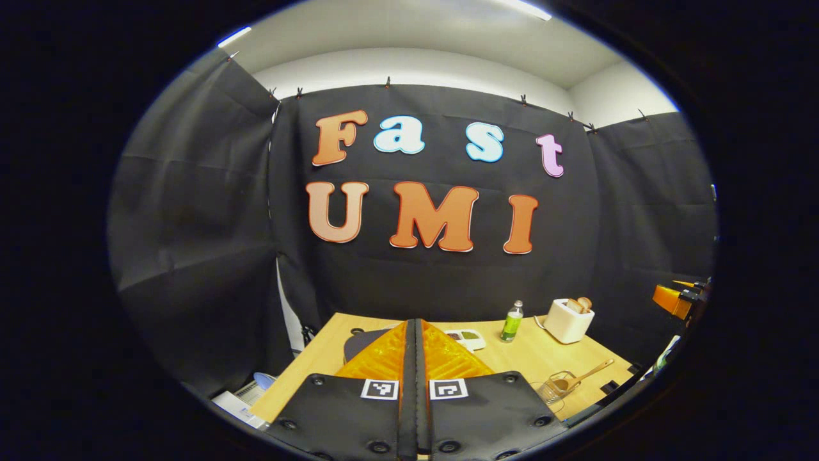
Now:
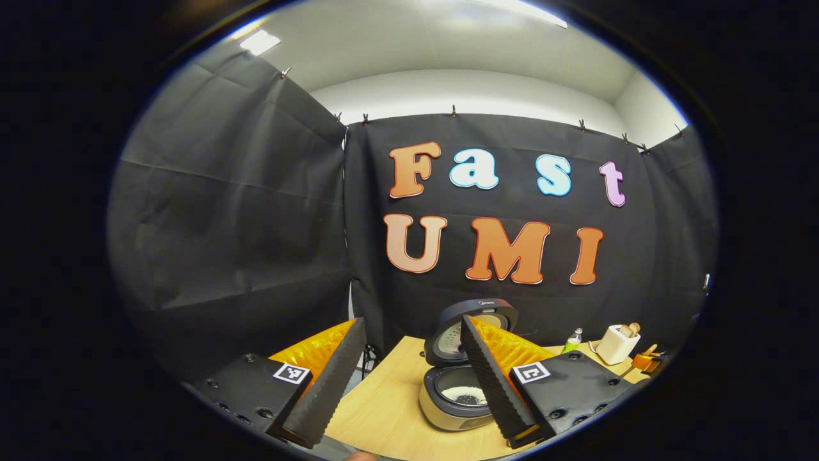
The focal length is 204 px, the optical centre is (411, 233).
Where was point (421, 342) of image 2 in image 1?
[352, 318]
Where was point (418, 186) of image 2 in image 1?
[341, 152]
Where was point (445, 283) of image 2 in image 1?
[369, 253]
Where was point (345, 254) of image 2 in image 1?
[271, 228]
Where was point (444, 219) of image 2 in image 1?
[365, 184]
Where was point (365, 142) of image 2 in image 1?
[295, 114]
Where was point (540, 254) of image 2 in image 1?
[468, 220]
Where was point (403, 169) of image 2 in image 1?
[327, 137]
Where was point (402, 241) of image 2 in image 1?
[324, 210]
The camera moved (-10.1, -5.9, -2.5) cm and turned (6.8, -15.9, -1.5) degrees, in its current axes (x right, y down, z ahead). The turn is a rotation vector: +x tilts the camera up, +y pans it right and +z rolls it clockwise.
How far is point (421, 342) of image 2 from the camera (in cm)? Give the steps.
Same point in image 1: (352, 318)
Lens distortion: too large to triangulate
Depth by eye ≈ 87.1 cm
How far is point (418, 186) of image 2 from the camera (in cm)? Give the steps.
Same point in image 1: (341, 152)
Lens distortion: too large to triangulate
Depth by eye ≈ 94.2 cm
